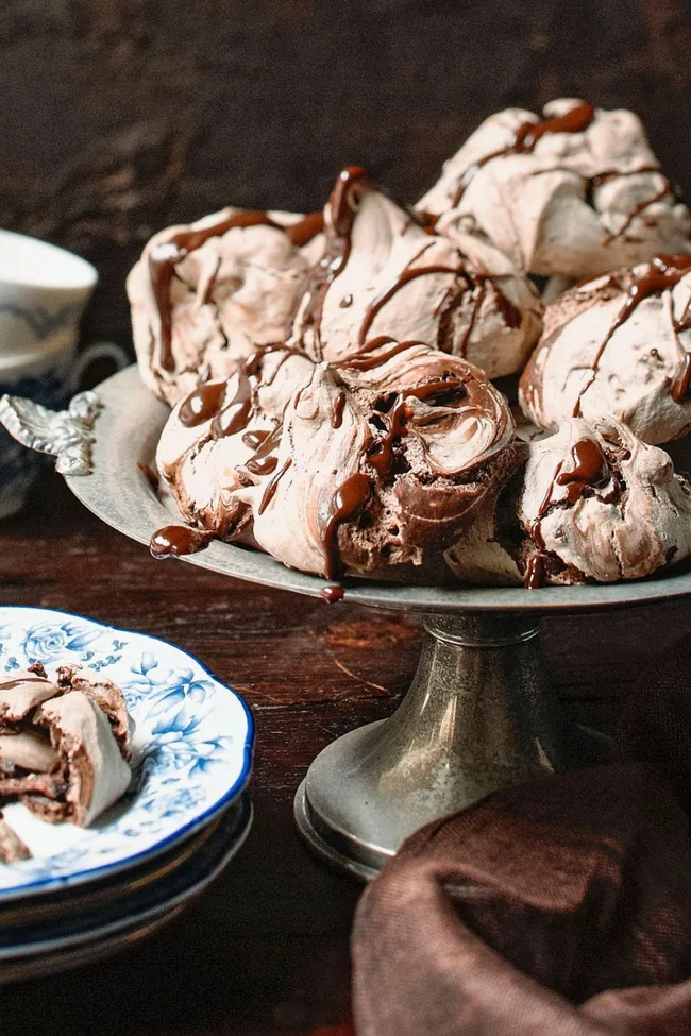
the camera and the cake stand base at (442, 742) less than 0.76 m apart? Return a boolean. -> true
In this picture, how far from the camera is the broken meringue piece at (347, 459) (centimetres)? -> About 52.8 cm.
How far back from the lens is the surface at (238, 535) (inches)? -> Looks like 22.0 in.
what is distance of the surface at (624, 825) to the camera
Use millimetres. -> 534 mm.
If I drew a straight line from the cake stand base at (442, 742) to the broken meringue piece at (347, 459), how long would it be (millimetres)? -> Just about 117 mm.
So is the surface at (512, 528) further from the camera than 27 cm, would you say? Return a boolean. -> true
